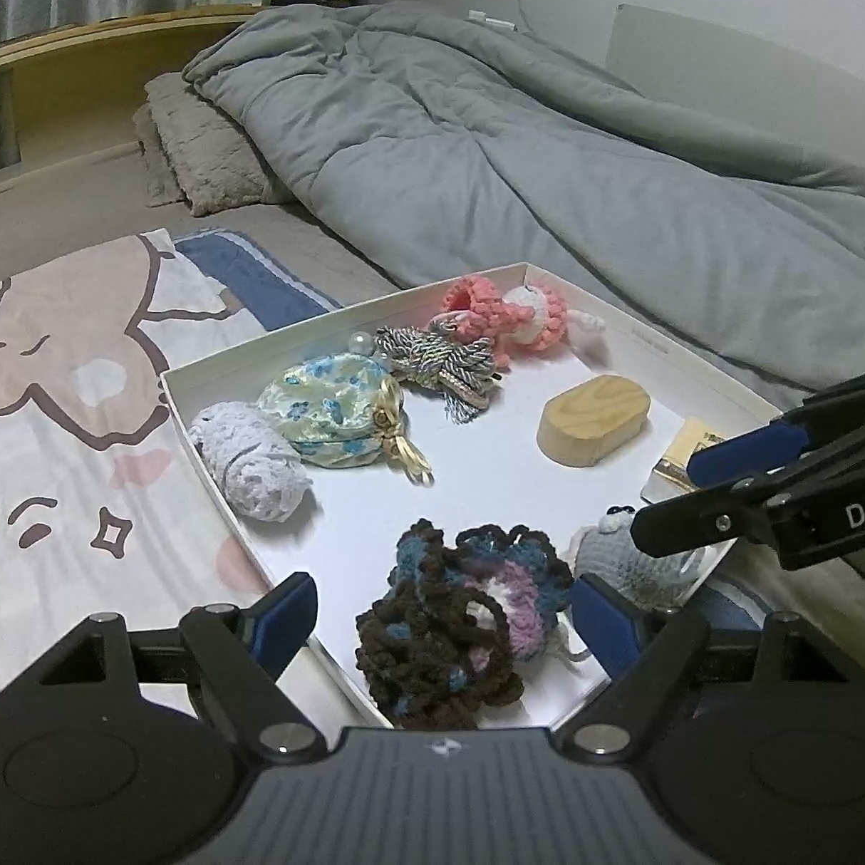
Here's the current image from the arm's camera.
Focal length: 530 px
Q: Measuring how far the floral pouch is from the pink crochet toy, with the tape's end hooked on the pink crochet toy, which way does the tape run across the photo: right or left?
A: left
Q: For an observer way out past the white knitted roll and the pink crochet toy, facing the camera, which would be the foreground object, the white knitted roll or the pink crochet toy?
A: the pink crochet toy
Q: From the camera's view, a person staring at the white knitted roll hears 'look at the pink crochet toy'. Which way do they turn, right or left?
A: right
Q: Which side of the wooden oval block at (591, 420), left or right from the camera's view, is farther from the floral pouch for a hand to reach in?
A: right
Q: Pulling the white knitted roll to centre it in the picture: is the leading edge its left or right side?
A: right
